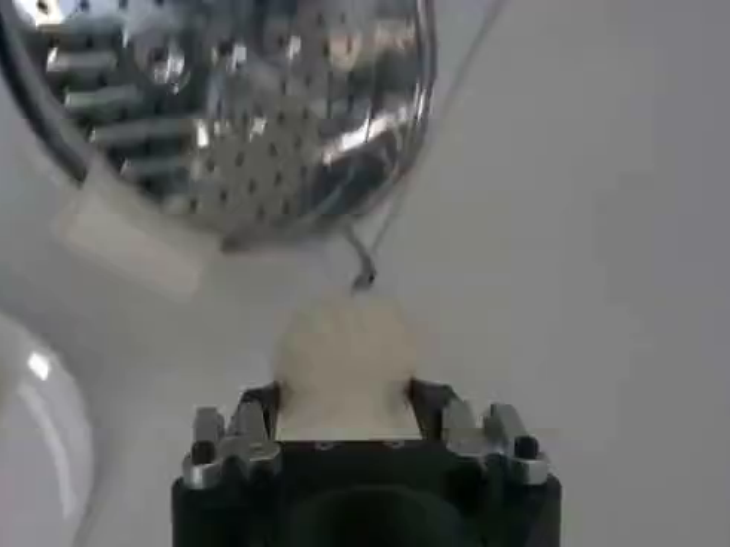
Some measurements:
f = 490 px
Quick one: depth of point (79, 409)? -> About 399 millimetres
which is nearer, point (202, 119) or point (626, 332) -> Point (202, 119)
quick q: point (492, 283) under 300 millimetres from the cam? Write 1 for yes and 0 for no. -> 0
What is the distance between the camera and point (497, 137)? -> About 579 millimetres
